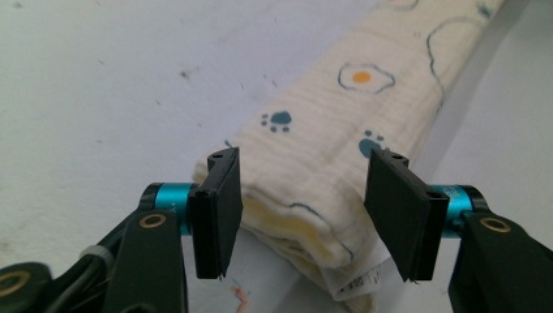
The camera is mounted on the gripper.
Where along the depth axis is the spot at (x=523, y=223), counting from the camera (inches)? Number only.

5.5

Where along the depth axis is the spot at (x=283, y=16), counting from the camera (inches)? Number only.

8.7

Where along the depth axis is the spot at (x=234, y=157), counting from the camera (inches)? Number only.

3.6

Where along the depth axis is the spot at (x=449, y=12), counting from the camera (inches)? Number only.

7.8

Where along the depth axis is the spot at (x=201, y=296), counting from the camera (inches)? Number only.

4.6

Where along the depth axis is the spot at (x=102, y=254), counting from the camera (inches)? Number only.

2.4

